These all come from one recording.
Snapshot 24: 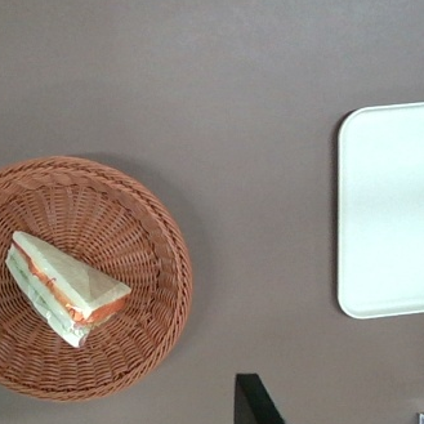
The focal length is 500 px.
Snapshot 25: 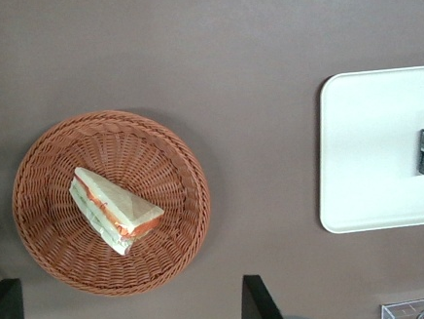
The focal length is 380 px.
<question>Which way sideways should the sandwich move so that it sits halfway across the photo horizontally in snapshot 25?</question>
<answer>Right</answer>
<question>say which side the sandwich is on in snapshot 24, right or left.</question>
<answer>Left</answer>
